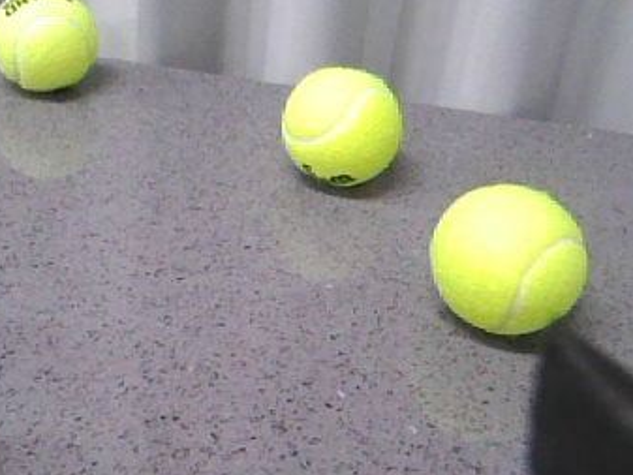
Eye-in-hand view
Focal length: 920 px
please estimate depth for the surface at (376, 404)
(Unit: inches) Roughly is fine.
15
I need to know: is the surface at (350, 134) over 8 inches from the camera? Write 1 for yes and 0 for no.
1
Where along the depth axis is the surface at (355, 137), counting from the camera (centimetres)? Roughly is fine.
50
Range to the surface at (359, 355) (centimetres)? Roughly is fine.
41
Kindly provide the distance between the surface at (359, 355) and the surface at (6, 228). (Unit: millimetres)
188
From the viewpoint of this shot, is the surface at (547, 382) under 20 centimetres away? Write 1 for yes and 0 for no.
1
